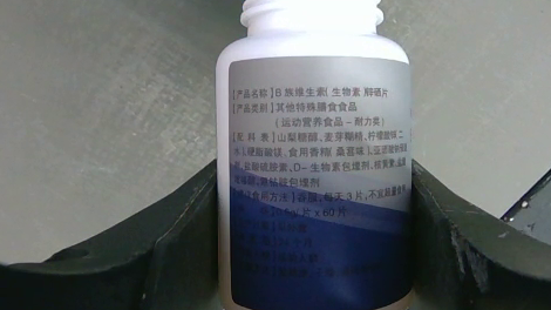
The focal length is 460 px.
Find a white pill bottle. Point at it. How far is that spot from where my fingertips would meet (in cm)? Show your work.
Where the fingertips would meet: at (316, 169), depth ≈ 14.9 cm
White pill bottle: at (313, 91), depth ≈ 9.8 cm
Ahead = object depth − fingertip depth = 9.8 − 14.9 = -5.1 cm
Right of the fingertips ≈ -0.1 cm
Down from the fingertips ≈ -2.3 cm
Total distance = √(ahead² + right² + down²) = √((-5.1)² + (-0.1)² + (-2.3)²) = 5.6 cm
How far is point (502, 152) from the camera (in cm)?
20.8
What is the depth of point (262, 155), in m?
0.100
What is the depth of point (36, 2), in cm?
16.1
